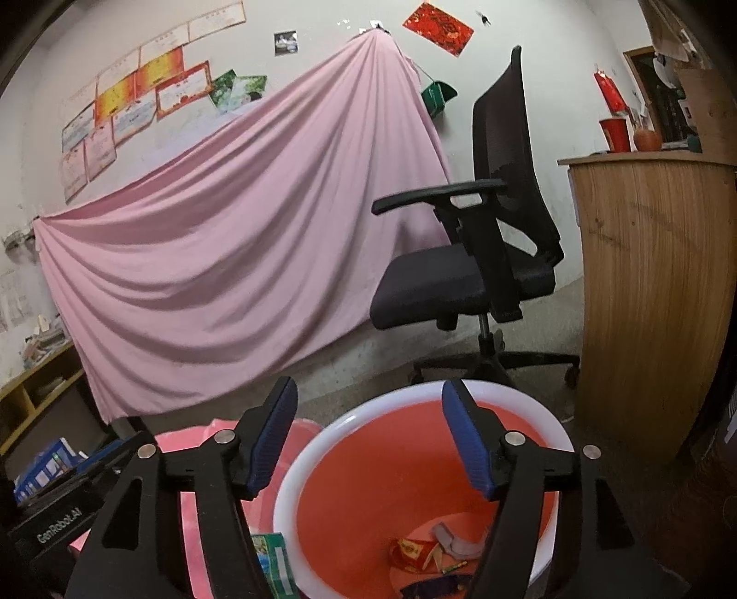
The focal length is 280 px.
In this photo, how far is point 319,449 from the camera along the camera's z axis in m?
0.291

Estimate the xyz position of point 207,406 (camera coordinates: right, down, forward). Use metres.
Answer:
(-0.728, 0.452, 1.098)

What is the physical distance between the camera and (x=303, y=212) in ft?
3.131

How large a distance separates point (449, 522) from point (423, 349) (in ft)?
3.030

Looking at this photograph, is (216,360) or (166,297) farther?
(216,360)

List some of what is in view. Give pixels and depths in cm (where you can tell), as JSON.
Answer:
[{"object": "basin", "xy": [318, 442], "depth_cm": 29.7}, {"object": "wooden counter", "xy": [653, 276]}, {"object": "green wrapper", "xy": [273, 562]}, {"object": "red wrapper", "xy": [409, 550]}]

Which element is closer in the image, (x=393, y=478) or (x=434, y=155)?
(x=393, y=478)

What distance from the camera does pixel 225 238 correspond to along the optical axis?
90.9 centimetres

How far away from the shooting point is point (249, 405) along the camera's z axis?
1.155m

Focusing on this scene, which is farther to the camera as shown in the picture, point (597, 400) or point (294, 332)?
point (294, 332)

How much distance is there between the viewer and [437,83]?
2.709ft

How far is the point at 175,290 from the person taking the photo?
2.911 ft

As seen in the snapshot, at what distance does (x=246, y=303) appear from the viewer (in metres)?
0.978

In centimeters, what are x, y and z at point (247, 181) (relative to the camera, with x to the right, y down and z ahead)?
(-43.2, -46.0, 89.4)

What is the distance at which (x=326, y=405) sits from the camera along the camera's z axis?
115.7 cm

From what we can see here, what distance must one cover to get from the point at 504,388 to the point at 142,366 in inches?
49.84

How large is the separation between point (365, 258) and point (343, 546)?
0.923m

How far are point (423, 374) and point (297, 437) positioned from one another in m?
0.840
